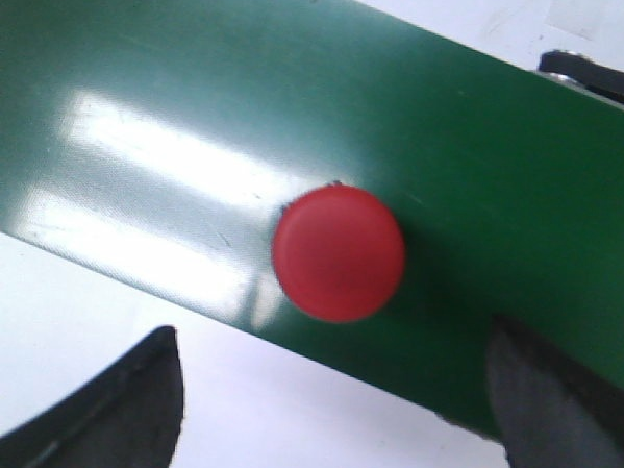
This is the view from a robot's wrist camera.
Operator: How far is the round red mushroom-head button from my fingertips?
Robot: My estimate: 59 mm.
